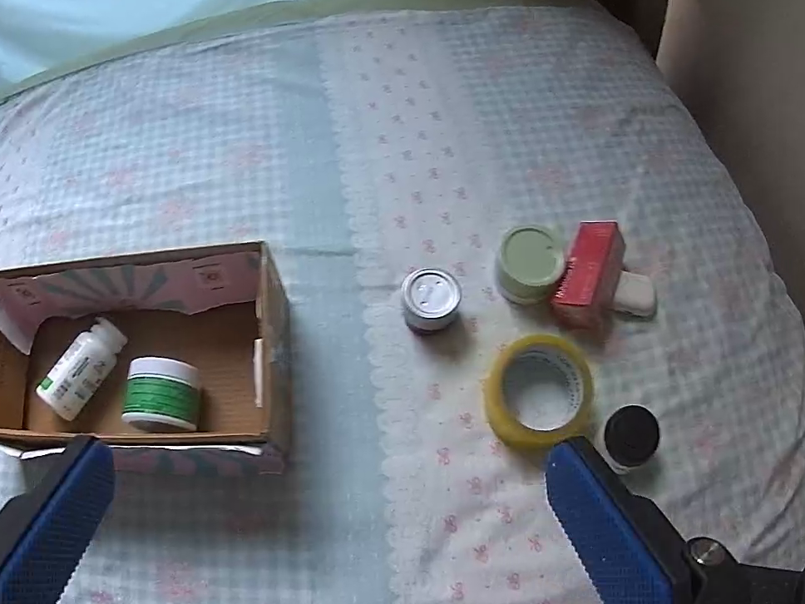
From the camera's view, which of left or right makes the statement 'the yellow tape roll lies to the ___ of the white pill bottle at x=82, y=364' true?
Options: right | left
right
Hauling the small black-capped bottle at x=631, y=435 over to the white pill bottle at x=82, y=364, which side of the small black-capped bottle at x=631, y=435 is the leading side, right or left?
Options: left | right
left
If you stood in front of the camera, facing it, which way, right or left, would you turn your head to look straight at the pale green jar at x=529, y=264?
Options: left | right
left
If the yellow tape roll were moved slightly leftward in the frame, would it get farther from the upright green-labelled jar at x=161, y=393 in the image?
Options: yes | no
no
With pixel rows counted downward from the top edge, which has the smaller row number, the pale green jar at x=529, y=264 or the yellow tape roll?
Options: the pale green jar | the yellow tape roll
the pale green jar
